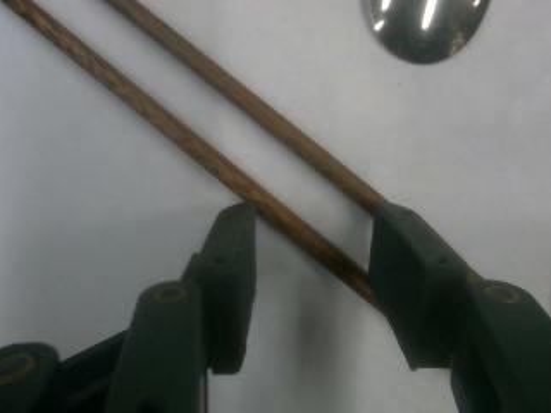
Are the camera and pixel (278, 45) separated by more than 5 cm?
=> Yes.
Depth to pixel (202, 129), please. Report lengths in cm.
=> 10.9 cm.
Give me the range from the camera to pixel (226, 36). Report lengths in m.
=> 0.108 m.
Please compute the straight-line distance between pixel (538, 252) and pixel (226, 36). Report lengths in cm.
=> 12.0 cm.
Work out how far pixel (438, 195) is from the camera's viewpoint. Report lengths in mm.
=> 117 mm.
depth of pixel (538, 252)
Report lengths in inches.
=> 4.8 in.
